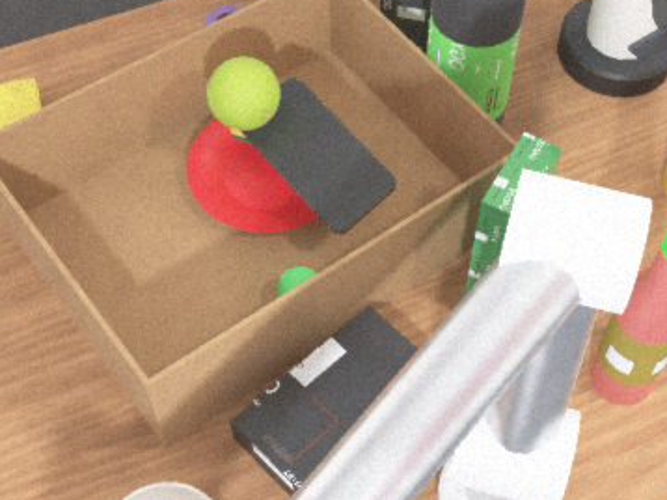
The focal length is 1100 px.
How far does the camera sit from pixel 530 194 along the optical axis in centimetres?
69.2

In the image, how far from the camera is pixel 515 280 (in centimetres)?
68.6

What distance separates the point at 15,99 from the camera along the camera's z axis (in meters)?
1.166

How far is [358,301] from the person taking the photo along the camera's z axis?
101.0 centimetres

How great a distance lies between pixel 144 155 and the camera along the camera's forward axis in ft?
3.781

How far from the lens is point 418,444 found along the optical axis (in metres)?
0.667

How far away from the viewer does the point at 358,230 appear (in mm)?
1099

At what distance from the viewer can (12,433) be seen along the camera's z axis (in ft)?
3.236

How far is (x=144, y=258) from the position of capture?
108.3cm
